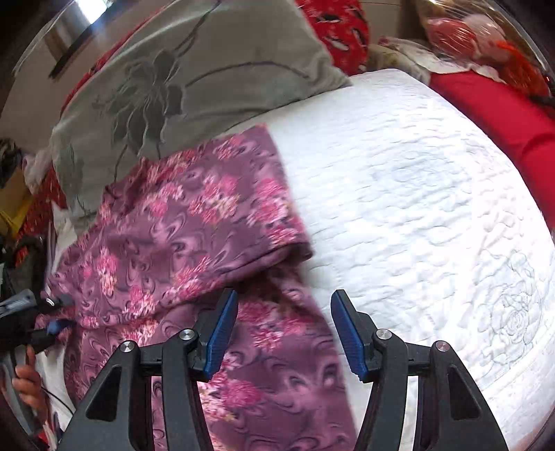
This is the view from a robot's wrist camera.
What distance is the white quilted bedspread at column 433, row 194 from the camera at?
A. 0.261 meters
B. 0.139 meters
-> B
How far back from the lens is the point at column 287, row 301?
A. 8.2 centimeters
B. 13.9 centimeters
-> B
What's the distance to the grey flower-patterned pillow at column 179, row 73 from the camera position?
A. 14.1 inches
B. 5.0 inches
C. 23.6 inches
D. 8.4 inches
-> D
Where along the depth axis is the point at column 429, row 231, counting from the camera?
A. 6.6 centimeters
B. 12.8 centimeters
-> B
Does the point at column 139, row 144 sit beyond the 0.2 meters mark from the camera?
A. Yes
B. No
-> A
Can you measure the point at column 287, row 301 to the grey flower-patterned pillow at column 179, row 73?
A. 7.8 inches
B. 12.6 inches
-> B
